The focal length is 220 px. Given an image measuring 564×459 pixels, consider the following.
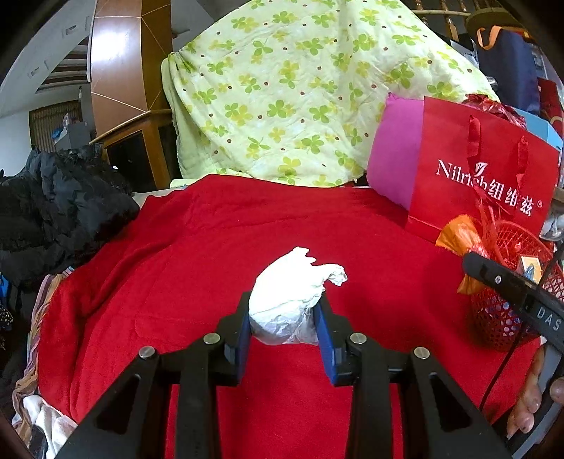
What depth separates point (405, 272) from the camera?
1.227ft

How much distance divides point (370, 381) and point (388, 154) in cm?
68.8

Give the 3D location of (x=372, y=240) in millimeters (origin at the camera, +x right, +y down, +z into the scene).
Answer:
(210, -5, 469)

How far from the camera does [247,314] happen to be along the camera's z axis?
0.330ft

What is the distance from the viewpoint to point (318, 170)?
879 millimetres

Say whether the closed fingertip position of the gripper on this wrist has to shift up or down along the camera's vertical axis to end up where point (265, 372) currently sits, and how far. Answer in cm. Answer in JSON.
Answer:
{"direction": "down", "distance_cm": 14.1}

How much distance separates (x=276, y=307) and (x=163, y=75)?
4.114ft

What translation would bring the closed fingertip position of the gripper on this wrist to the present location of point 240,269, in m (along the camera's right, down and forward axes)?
(-0.084, 0.021, 0.314)

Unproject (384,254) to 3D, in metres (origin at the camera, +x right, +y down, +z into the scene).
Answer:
(0.219, 0.024, 0.426)

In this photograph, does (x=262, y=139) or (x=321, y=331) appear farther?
(x=262, y=139)

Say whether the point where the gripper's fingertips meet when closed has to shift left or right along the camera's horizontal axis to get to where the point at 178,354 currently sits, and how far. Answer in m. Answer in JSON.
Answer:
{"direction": "left", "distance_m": 0.040}

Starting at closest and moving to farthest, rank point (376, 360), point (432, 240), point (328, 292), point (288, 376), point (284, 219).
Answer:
point (376, 360) → point (288, 376) → point (328, 292) → point (432, 240) → point (284, 219)

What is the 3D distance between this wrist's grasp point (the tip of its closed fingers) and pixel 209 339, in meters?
0.06

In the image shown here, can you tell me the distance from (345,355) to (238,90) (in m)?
1.09

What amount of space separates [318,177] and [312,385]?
79.9 cm

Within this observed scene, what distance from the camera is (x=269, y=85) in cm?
82.5

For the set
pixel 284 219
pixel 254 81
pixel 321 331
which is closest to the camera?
pixel 321 331

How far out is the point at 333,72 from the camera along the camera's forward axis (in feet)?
2.53

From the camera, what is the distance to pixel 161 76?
2.438ft

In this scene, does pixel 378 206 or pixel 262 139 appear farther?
pixel 262 139

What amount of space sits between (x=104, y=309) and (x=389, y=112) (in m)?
1.00

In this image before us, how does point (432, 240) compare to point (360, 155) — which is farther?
point (360, 155)

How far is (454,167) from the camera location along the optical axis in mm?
327

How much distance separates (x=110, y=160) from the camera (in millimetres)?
807

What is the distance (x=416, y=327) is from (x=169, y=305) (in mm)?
440

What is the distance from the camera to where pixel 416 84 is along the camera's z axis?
484 mm

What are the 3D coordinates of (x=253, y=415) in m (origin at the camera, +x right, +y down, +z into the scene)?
(-0.036, 0.217, 0.208)
